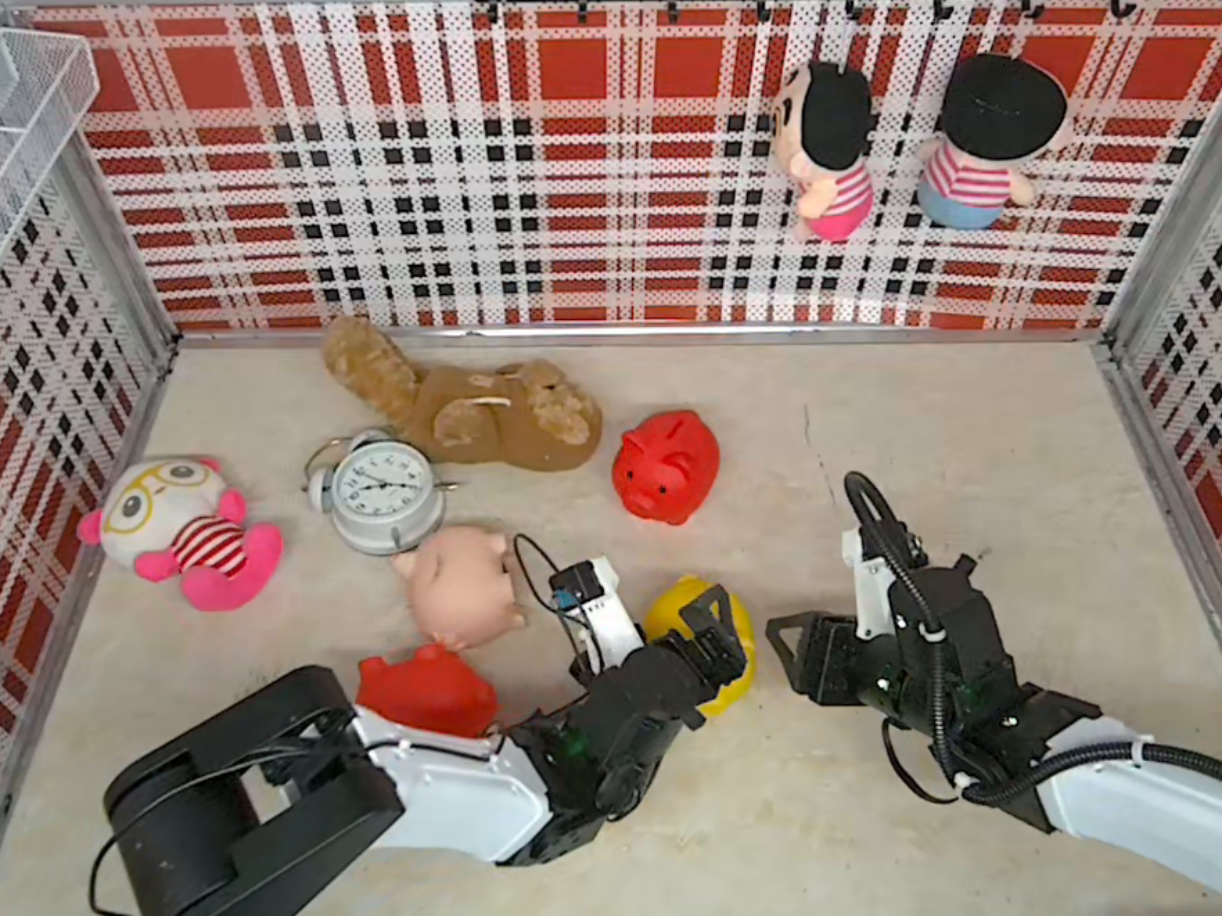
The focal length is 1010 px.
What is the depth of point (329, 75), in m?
1.01
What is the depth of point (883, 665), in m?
0.76
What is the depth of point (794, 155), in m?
0.95
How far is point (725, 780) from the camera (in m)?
0.90
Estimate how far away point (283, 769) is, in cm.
52.6
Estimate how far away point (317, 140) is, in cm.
107.2
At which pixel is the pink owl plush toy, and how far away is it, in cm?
(172, 512), 99.1 cm
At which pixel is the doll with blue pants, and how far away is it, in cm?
(998, 112), 94.1 cm
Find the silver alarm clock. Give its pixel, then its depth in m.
(378, 491), 1.047 m
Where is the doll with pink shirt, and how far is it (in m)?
(822, 111), 0.944 m
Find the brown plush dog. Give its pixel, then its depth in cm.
(520, 415), 104.0 cm
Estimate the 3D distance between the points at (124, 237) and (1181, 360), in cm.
122.1
